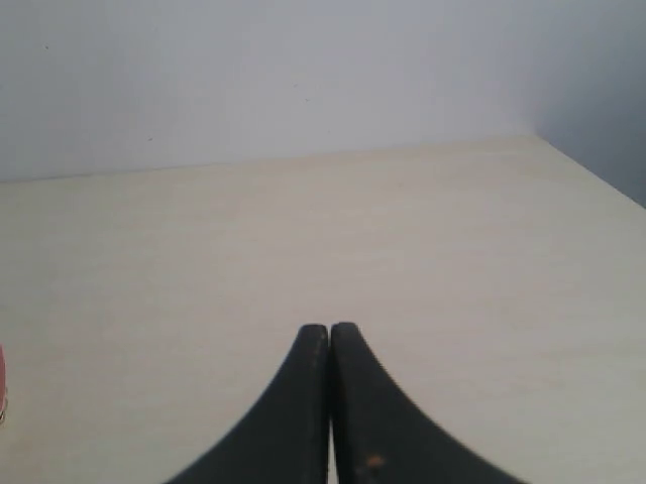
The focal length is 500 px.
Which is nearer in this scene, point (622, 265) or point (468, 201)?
point (622, 265)

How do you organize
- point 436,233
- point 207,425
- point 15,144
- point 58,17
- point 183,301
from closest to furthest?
point 207,425
point 183,301
point 436,233
point 58,17
point 15,144

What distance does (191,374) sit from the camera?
0.363 m

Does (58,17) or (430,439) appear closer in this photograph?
(430,439)

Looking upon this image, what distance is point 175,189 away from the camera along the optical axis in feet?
2.035

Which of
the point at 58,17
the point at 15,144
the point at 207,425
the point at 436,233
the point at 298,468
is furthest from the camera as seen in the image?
the point at 15,144

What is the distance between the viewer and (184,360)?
1.228 ft

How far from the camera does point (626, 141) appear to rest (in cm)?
74.7

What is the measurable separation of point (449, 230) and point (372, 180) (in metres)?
0.139

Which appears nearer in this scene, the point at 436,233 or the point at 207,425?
the point at 207,425

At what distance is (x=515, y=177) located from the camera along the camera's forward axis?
608mm

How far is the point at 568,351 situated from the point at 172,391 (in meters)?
0.286

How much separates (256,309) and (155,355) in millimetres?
86

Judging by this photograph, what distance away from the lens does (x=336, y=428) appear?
0.092 metres

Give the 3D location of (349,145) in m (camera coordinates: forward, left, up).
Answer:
(0.693, -0.040, 0.107)

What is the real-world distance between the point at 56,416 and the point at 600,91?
734 mm

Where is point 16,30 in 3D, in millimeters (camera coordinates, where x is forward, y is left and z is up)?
(560, 340, 214)

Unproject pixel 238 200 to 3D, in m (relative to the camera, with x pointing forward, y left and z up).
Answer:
(0.591, 0.098, 0.026)

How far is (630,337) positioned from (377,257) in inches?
8.30

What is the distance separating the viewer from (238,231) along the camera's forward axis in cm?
52.8

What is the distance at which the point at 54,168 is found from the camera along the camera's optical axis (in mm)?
658

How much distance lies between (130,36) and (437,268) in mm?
432

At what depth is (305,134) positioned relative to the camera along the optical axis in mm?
675
